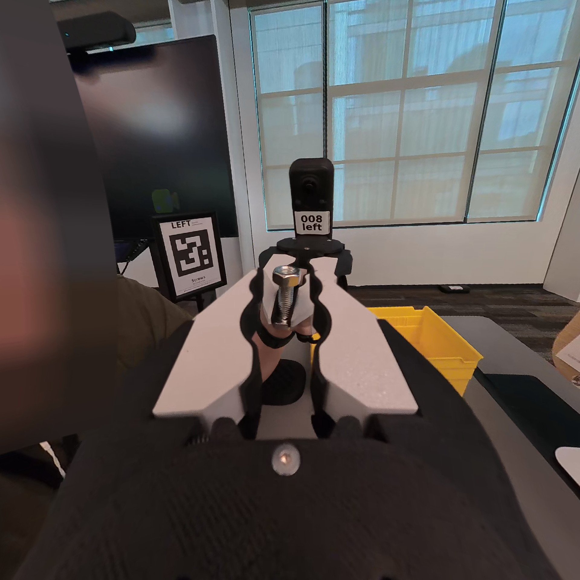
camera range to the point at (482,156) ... 2.51 meters
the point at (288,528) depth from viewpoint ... 0.04 meters
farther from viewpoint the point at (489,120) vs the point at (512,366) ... the point at (489,120)
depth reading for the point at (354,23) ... 2.27 meters
